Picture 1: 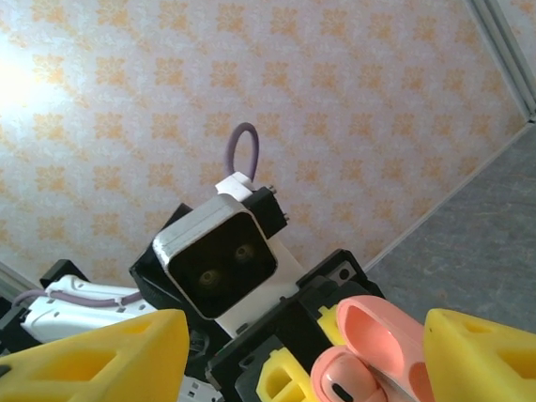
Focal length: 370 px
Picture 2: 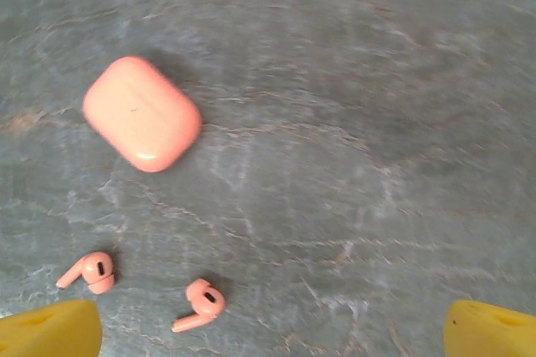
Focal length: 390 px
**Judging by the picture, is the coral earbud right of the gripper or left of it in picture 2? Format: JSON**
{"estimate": "left"}

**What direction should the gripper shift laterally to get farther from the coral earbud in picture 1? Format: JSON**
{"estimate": "left"}

